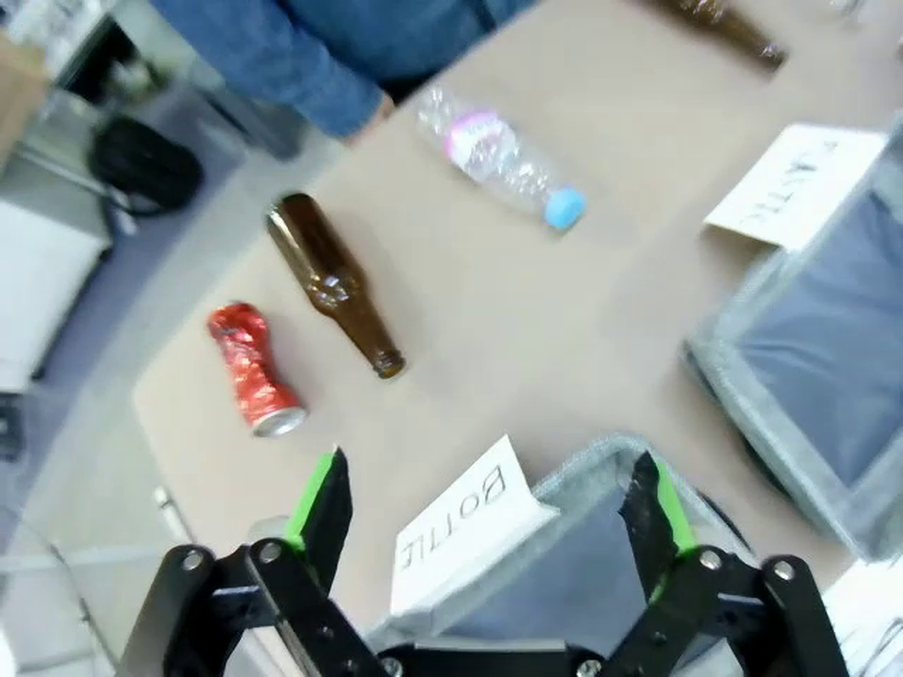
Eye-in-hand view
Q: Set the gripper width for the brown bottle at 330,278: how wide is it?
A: 0.049m
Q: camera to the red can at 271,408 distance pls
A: 0.425m
